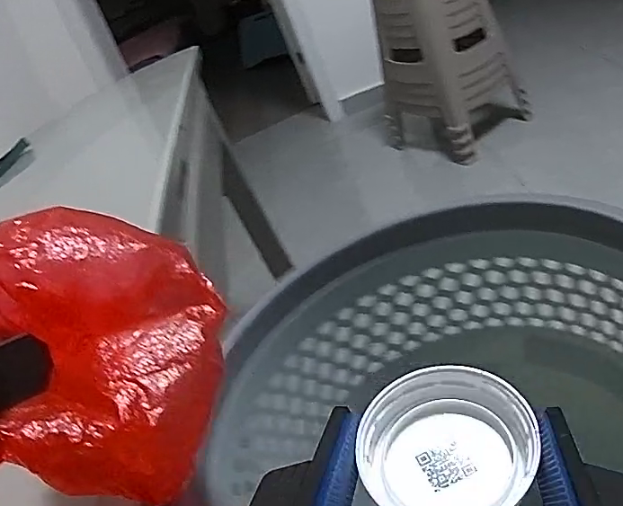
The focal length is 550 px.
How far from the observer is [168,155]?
0.532 m

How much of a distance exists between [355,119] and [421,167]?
2.122 feet

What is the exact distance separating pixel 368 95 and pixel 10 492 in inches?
94.00

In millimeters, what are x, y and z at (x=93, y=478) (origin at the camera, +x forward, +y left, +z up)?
(145, 68, -63)

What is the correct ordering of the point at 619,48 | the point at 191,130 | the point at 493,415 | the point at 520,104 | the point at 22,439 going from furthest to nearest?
the point at 619,48
the point at 520,104
the point at 191,130
the point at 22,439
the point at 493,415

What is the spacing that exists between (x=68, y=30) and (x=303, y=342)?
2.295 metres

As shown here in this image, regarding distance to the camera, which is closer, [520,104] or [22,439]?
[22,439]

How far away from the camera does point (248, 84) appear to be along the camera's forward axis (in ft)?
11.711

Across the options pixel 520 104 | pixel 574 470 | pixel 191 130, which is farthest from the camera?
pixel 520 104

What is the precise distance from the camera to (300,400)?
1.060 feet

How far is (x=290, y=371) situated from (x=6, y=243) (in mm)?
194

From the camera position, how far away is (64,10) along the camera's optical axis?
2.042 metres

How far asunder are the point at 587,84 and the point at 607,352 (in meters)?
1.961

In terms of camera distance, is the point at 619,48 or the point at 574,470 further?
the point at 619,48

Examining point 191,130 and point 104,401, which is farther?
point 191,130

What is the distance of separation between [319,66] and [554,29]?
123.8 centimetres

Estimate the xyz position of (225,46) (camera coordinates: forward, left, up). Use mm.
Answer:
(4803, 859, 1874)

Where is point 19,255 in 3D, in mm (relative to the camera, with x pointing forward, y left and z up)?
(158, 94, 1)

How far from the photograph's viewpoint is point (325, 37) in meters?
2.284

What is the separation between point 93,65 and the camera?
7.212 feet

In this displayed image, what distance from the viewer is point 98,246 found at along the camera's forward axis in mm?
166

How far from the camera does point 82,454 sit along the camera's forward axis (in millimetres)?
142

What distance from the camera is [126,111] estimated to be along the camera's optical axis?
32.28 inches
